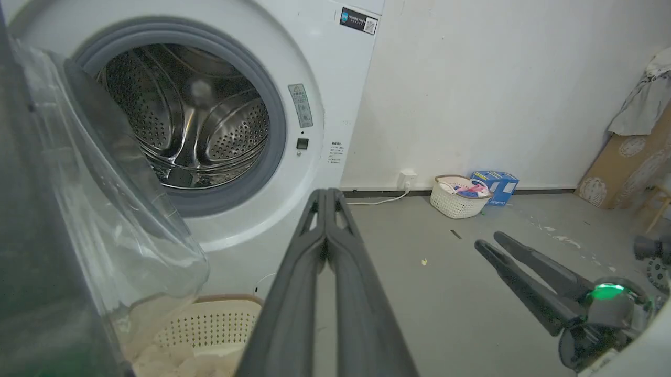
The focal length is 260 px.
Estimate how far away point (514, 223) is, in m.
1.377
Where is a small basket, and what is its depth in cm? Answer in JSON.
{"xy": [455, 196], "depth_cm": 127.9}
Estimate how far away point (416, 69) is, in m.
1.070
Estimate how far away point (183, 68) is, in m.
0.669
